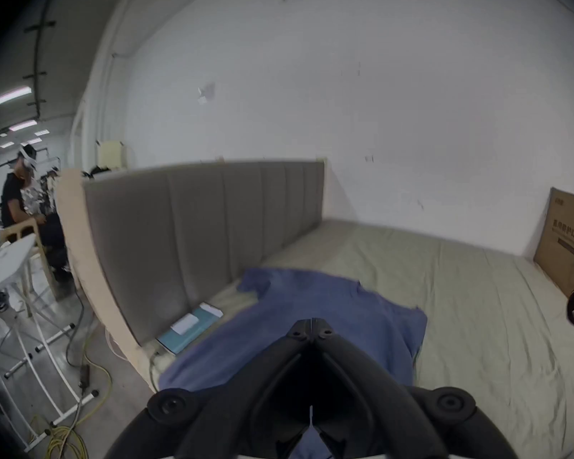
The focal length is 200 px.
**Question:** depth from camera for the surface at [409, 168]
I need it in cm. No need to be exact.
**Answer:** Estimated at 96 cm.

**Question:** depth from camera for the surface at [314, 99]
I need it in cm. No need to be exact.
**Answer:** Estimated at 110 cm.

**Question:** depth from camera for the surface at [279, 271]
I need it in cm. No need to be exact.
**Answer:** Estimated at 63 cm.

